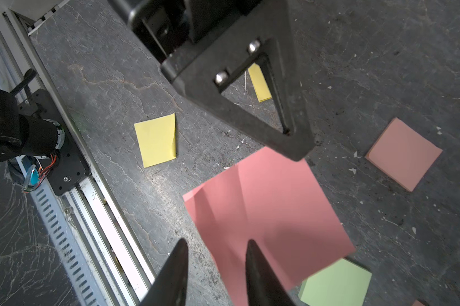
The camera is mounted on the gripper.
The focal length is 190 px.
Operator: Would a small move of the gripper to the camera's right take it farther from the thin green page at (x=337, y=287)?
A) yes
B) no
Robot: B) no
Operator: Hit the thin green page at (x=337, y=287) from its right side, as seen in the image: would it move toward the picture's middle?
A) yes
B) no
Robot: A) yes
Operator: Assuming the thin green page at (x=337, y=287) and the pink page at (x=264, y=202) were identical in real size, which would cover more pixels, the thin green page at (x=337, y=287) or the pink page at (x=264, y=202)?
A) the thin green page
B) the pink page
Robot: B) the pink page
